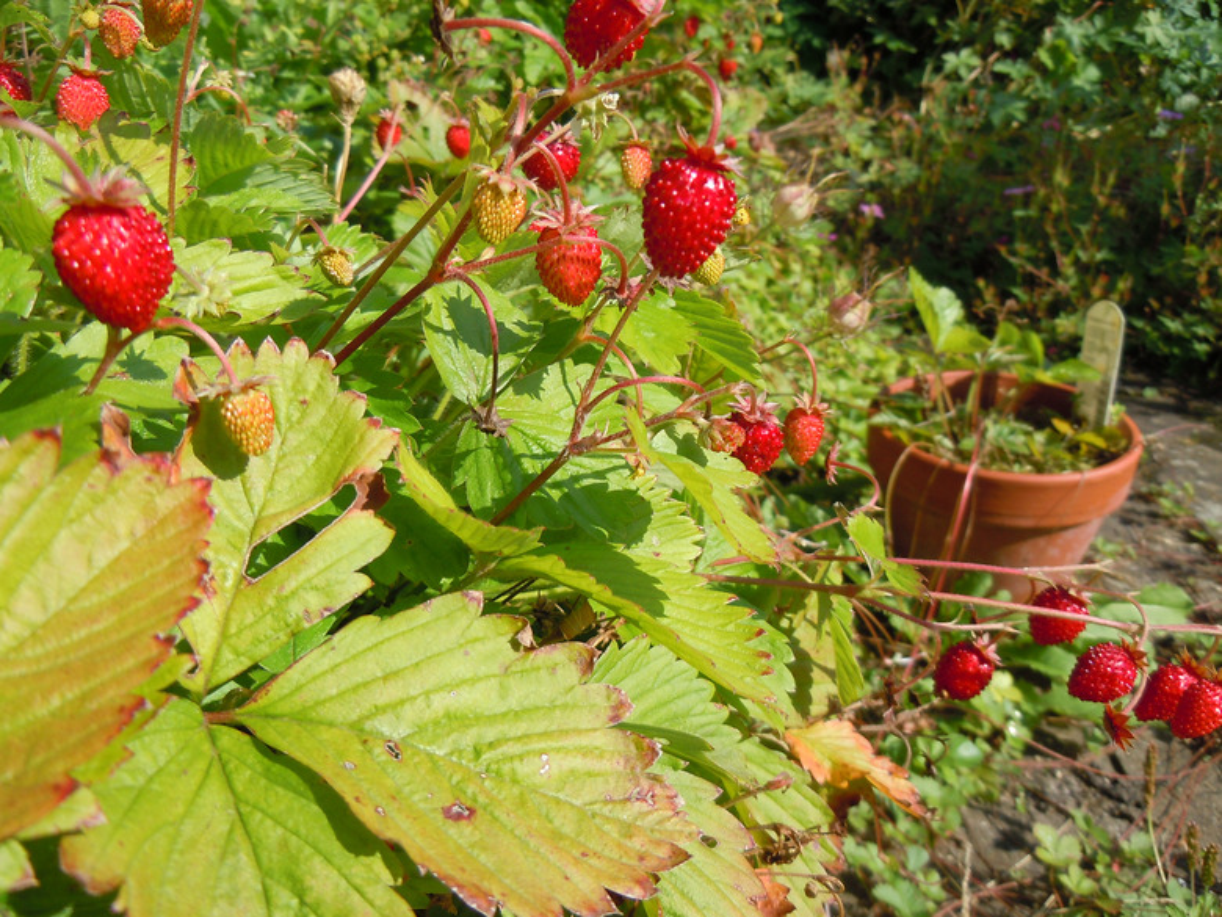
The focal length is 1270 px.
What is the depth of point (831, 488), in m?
0.66
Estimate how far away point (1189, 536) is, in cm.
68.1
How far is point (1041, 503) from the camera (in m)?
0.56
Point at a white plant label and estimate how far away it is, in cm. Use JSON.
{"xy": [1102, 359], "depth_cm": 61.2}
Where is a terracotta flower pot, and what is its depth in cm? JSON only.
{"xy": [998, 497], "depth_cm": 56.5}
